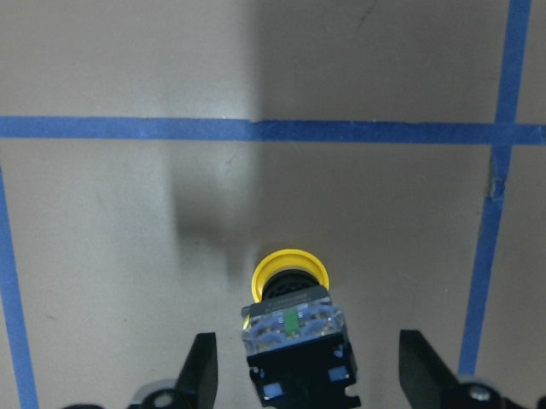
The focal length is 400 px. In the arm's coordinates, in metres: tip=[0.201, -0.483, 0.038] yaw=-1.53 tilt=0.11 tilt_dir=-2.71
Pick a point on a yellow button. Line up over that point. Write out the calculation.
Yellow button: pixel (290, 324)
Going straight down, the gripper lands at: (306, 347)
Offset right in the image ≈ -0.007 m
Offset up in the image ≈ 0.019 m
Image right, in the arm's axes = (cos(yaw), sin(yaw)) = (cos(-1.53), sin(-1.53)) = (0.041, -0.999)
Image up, in the arm's axes = (-sin(yaw), cos(yaw)) = (0.999, 0.041)
Move = offset right · image right + offset up · image up = -0.007 · (0.041, -0.999) + 0.019 · (0.999, 0.041) = (0.019, 0.008) m
Target = tip + move = (0.201, -0.483) + (0.019, 0.008) = (0.220, -0.475) m
Distance to move = √(0.019² + 0.008²) = 0.021 m
Lined up before the move (within 0.02 m)? 0.021 ≥ 0.02, so no
